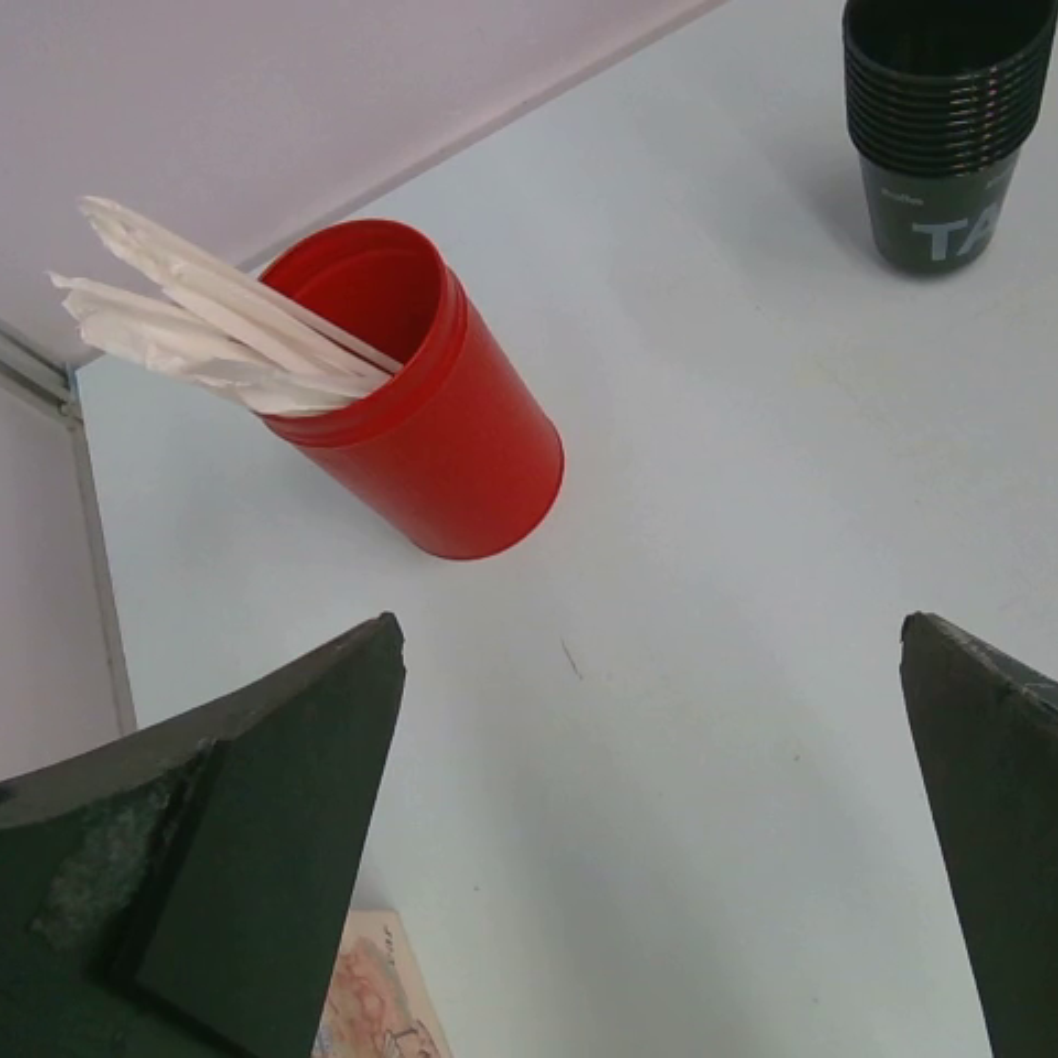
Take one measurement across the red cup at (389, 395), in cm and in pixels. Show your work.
Physical size: about 17.9 cm
Endpoints: (294, 248), (492, 553)
Size in pixels = sqrt((492 - 294)^2 + (553 - 248)^2) = 364 px
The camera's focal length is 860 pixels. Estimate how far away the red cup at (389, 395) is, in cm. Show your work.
Distance from the camera = focal length * physical size / size in pixels = 860 * 17.9 / 364 = 42.3 cm
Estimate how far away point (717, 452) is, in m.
0.476
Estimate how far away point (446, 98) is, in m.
0.616
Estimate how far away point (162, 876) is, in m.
0.078
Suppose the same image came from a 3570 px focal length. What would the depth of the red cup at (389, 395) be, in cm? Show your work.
Distance from the camera = focal length * physical size / size in pixels = 3570 * 17.9 / 364 = 175.6 cm
